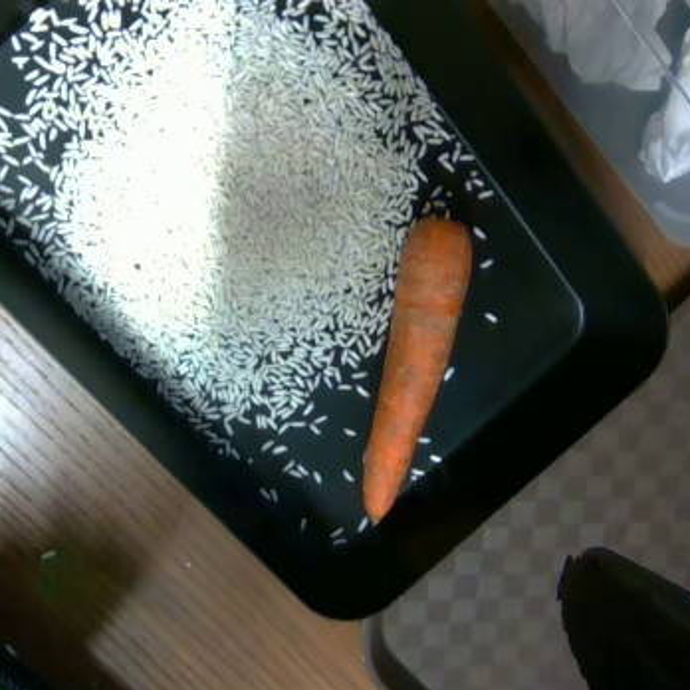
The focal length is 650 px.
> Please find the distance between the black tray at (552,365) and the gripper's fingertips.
24.0cm
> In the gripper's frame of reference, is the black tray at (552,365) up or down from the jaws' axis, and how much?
5.9cm down
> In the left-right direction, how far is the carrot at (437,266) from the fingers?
6.9cm right
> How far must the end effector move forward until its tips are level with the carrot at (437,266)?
16.9cm
